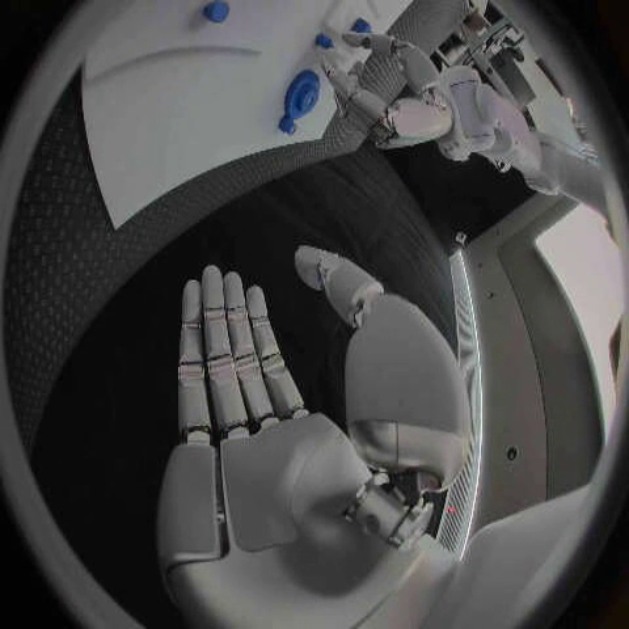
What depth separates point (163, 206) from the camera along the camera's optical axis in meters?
0.14

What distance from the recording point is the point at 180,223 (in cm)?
17.8

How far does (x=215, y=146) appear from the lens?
0.14 meters

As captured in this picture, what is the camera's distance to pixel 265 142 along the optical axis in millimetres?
205

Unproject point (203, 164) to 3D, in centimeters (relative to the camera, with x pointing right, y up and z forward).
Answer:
(-11.7, 13.2, 14.7)

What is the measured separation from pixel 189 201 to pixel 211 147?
6.0 centimetres

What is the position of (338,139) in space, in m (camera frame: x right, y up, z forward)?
(0.085, 0.410, 0.419)

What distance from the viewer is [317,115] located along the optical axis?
0.25 m

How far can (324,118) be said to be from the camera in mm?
268

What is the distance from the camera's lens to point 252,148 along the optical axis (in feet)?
0.64

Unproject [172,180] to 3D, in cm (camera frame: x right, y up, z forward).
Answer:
(-13.7, 10.7, 12.4)

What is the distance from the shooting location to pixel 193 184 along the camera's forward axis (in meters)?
0.15

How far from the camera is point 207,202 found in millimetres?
200
